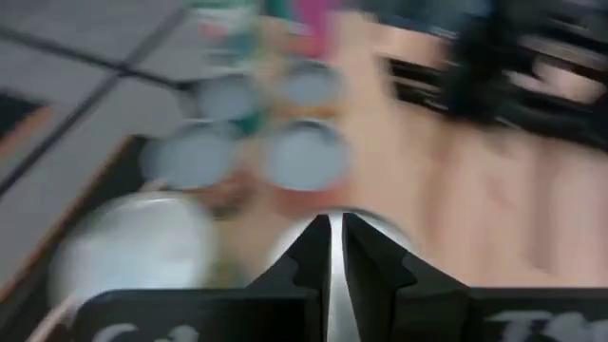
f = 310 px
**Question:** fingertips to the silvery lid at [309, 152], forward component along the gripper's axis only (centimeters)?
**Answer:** 12.5 centimeters

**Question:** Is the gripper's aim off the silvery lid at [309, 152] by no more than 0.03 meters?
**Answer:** Yes

